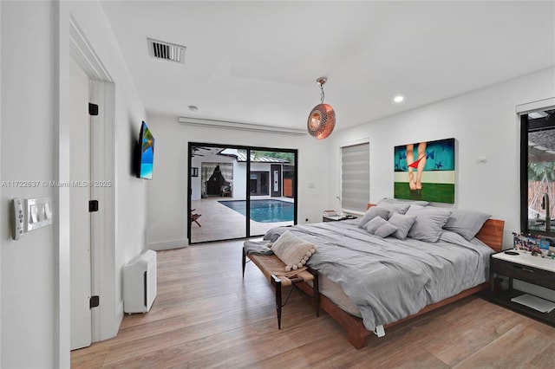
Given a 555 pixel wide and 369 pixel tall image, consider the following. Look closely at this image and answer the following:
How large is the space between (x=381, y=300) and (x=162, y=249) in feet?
13.1

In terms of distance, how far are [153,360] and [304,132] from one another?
496 centimetres

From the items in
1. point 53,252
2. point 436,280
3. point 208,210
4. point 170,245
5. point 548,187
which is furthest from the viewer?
point 208,210

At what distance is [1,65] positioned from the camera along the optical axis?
2.23 ft

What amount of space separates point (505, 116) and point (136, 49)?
13.9 feet

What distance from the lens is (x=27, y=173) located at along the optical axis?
2.66 feet

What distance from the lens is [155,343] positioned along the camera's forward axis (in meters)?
1.85

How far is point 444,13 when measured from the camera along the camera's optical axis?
168cm

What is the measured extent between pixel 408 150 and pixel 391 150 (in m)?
0.36

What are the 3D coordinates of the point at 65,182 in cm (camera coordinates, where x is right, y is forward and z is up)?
(-99, 103, 1)

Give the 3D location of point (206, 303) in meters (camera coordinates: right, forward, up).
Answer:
(-0.78, 2.46, -1.32)

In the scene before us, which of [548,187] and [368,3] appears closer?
[368,3]

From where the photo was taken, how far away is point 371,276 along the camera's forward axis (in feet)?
5.97

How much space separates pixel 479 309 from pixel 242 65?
11.9ft

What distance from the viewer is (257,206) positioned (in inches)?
324

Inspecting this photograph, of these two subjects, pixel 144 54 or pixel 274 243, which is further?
pixel 274 243

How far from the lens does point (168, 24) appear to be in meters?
1.82

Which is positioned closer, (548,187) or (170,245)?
(548,187)

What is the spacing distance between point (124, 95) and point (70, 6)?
1.27m

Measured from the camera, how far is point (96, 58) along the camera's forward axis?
5.16ft

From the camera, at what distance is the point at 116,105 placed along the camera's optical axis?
197 cm

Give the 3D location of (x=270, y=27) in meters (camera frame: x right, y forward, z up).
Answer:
(-0.06, 1.84, 1.30)

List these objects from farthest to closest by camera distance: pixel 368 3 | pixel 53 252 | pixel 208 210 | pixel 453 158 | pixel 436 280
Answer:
pixel 208 210 > pixel 453 158 > pixel 436 280 > pixel 368 3 > pixel 53 252
